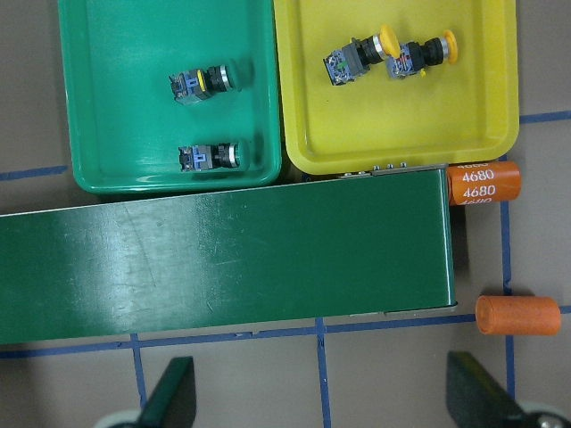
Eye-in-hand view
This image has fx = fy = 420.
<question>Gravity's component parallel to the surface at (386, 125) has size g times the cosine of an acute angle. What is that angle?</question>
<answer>89 degrees.</answer>
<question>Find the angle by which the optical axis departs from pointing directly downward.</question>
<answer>7 degrees.</answer>
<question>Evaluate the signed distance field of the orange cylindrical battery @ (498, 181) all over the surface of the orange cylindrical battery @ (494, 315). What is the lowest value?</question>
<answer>11.5 cm.</answer>
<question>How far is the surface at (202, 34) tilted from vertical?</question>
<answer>89 degrees.</answer>
